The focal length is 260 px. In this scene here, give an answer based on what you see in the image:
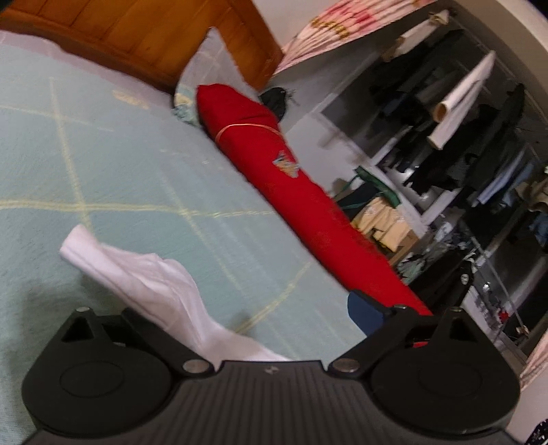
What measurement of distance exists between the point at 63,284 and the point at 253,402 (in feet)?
0.435

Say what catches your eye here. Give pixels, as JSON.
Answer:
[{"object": "white sleeve", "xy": [150, 277]}]

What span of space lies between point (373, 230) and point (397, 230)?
181 millimetres

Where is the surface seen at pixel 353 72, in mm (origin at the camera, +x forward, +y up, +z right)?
(2171, 1638, 846)

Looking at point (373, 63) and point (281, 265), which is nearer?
point (281, 265)

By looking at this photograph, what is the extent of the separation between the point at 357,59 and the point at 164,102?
7.231 feet

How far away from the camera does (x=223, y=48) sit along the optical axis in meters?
0.778

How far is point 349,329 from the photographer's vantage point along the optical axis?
407mm

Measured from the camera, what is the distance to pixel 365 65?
211.3 cm

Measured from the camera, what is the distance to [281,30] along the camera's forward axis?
1080 millimetres

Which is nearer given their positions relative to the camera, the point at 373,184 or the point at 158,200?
the point at 158,200

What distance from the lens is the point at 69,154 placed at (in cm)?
17.8

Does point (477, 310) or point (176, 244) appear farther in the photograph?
point (477, 310)

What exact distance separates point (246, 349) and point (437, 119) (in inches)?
63.77

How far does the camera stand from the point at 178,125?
570mm

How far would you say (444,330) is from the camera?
0.222 feet

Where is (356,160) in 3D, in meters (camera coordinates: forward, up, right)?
(2.268, 0.672, 0.810)

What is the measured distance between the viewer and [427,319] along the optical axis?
82 millimetres
